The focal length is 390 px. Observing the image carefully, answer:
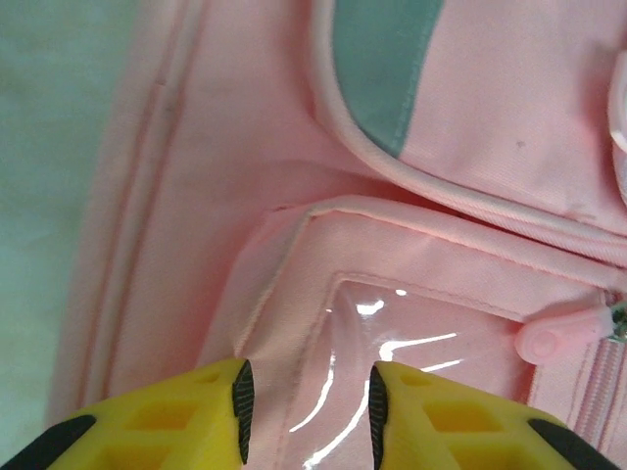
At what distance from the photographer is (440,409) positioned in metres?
0.071

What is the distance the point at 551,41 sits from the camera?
0.111 meters

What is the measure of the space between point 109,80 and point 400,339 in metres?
0.134

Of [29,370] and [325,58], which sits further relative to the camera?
[29,370]

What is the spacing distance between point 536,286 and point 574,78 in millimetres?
63

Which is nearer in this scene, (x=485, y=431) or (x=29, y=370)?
(x=485, y=431)

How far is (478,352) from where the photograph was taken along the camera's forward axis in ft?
0.409

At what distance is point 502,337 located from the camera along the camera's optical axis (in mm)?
124

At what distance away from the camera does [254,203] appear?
4.87 inches

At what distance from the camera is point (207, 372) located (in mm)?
83

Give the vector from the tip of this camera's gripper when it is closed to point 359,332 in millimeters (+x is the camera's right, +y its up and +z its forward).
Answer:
(13, 4, 26)

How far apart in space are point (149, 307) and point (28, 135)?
0.243 ft

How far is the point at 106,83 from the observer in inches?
5.34

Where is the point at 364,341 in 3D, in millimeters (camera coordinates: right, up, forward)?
(17, -33, 120)

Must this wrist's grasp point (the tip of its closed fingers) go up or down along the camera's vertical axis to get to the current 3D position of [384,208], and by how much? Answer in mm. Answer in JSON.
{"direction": "up", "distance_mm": 42}

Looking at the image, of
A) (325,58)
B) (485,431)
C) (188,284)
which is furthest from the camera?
(188,284)

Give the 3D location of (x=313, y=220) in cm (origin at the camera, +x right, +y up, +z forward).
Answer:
(0.1, 0.4, 10.8)

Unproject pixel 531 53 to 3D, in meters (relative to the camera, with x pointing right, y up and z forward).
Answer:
(0.065, 0.053, 0.111)

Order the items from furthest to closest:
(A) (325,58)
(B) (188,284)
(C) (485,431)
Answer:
(B) (188,284)
(A) (325,58)
(C) (485,431)

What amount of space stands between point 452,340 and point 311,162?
0.073 meters

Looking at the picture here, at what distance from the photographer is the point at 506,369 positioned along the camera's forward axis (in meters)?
0.125

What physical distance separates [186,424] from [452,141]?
0.315 feet

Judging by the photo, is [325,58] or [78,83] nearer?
[325,58]

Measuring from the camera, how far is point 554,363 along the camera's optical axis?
122 millimetres

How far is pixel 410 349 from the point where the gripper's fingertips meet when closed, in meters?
0.042

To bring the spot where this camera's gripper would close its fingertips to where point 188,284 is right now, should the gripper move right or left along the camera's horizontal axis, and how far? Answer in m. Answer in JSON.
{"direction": "left", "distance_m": 0.042}

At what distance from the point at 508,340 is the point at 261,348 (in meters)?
0.081
